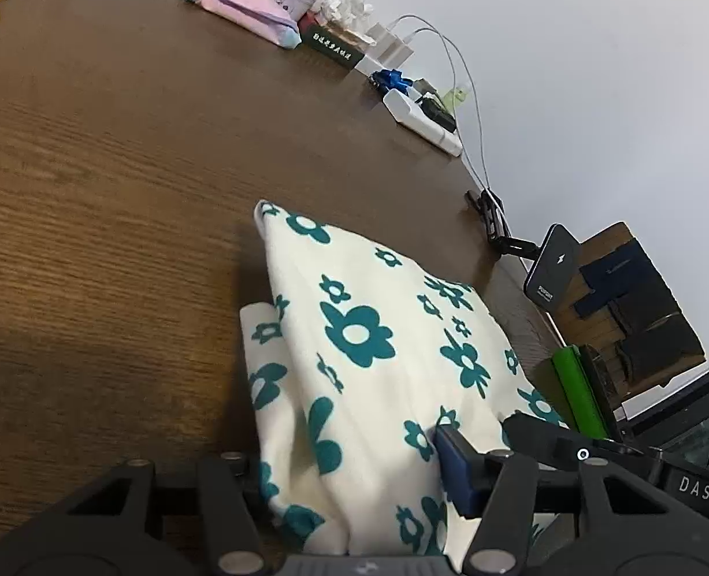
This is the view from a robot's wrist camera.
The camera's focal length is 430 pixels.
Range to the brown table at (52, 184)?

approximately 16.4 cm

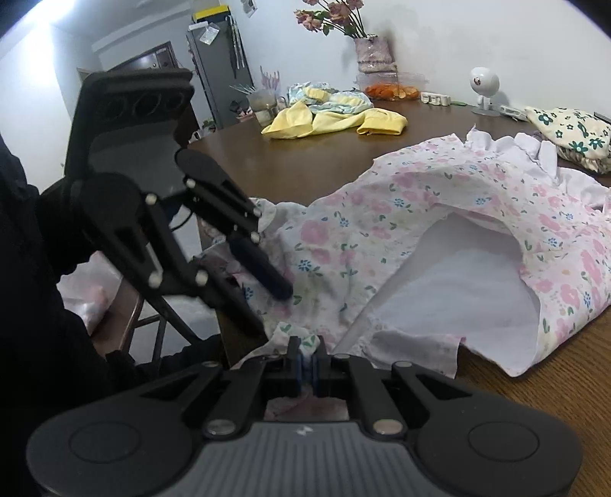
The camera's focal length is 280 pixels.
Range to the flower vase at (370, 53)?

approximately 78.5 cm

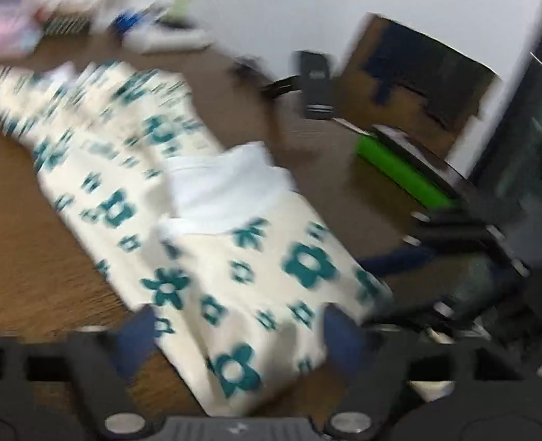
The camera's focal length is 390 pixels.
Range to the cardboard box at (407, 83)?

approximately 91.7 cm

